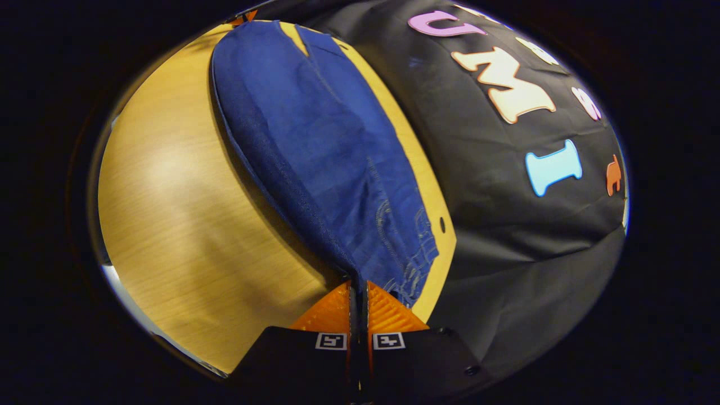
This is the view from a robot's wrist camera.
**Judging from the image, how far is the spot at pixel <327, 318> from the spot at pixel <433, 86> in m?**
Around 0.705 m

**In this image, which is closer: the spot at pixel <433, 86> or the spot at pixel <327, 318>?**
The spot at pixel <327, 318>

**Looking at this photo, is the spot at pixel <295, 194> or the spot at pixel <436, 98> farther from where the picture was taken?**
The spot at pixel <436, 98>

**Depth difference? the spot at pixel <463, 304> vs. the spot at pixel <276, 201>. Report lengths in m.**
Around 0.465 m

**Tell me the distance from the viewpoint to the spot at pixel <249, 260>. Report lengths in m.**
Around 0.110 m

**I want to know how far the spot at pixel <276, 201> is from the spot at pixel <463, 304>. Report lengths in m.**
Around 0.855 m

